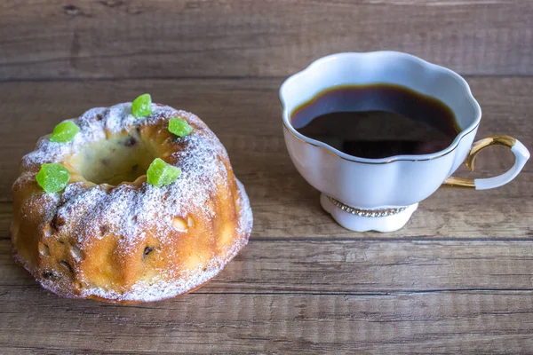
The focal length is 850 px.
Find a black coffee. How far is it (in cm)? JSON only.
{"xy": [377, 121], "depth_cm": 42.9}
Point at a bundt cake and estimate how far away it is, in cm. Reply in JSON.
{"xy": [129, 206], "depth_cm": 39.3}
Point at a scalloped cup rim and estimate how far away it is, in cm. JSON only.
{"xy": [393, 157], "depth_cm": 37.9}
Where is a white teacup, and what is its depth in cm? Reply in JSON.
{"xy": [392, 174], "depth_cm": 38.6}
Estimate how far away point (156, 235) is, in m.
0.392
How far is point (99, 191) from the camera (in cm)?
39.9
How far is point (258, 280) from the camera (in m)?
0.420
